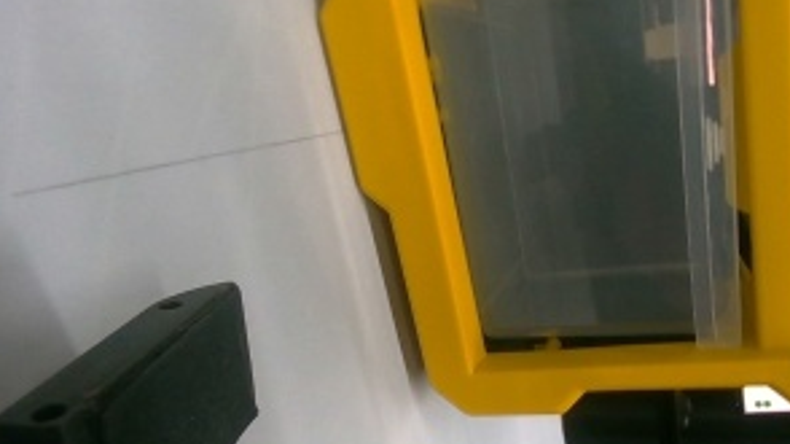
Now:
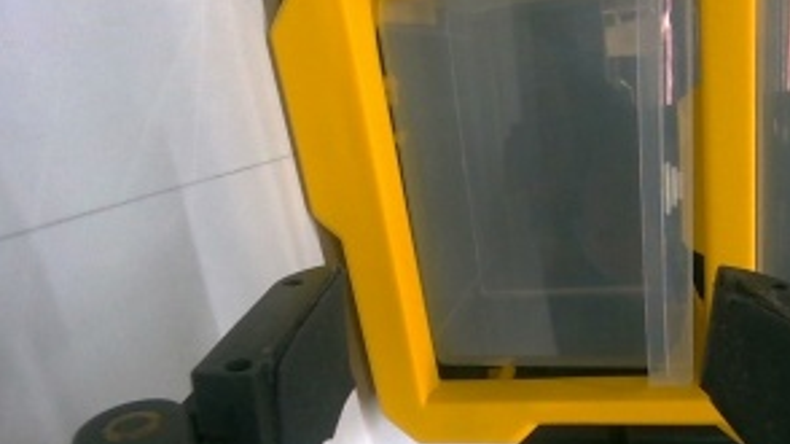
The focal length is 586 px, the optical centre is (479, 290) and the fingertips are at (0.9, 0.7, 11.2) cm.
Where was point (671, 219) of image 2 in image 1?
[713, 176]
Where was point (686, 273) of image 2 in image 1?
[731, 242]
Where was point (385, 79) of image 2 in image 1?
[429, 58]
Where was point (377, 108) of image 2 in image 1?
[421, 86]
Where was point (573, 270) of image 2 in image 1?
[616, 251]
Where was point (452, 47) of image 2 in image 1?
[492, 32]
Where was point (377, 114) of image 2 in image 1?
[421, 91]
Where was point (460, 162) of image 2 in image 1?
[502, 145]
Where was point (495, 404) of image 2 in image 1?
[542, 373]
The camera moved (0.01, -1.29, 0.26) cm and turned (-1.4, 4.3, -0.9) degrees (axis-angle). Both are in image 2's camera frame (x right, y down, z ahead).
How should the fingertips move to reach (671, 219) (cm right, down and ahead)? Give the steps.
In image 1: (713, 176)
Lens distortion: small
Corrected for the turn = (713, 176) rotated by (1.4, -4.3, 0.9) degrees = (666, 168)
Disparity in y = 168 - 219 = -51 px
Pixels from centre = 168 - 290 = -122 px
Depth = (focal length * move down - pixels from centre * move ahead) / disparity = (586 * (-1.29) - (-122) * 0.26) / (-51) = (-755.94 - (-31.72)) / (-51) = -724.22 / (-51) = 14.2 cm
Right of the camera = (x - centre x) * depth / focal length = (671 - 479) * 14.2 / 586 = 4.7 cm
Down from the camera = (y - centre y) * depth / focal length = (219 - 290) * 14.2 / 586 = -1.7 cm
Offset = (right, down, depth) - fingertips = (4.7, -1.7, 14.2) - (0.9, 0.7, 11.2) = (3.8, -2.4, 3.0) cm
Between the fingers? no
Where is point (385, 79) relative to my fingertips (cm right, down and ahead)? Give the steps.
In image 1: (429, 58)
Lens distortion: small
Corrected for the turn = (429, 58) rotated by (1.4, -4.3, 0.9) degrees = (387, 38)
Disparity in y = 38 - 79 = -41 px
Pixels from centre = 38 - 290 = -252 px
Depth = (focal length * move down - pixels from centre * move ahead) / disparity = (586 * (-1.29) - (-252) * 0.26) / (-41) = (-755.94 - (-65.52)) / (-41) = -690.42 / (-41) = 16.8 cm
Right of the camera = (x - centre x) * depth / focal length = (385 - 479) * 16.8 / 586 = -2.7 cm
Down from the camera = (y - centre y) * depth / focal length = (79 - 290) * 16.8 / 586 = -6.0 cm
Offset = (right, down, depth) - fingertips = (-2.7, -6.0, 16.8) - (0.9, 0.7, 11.2) = (-3.6, -6.7, 5.6) cm
Between the fingers? no
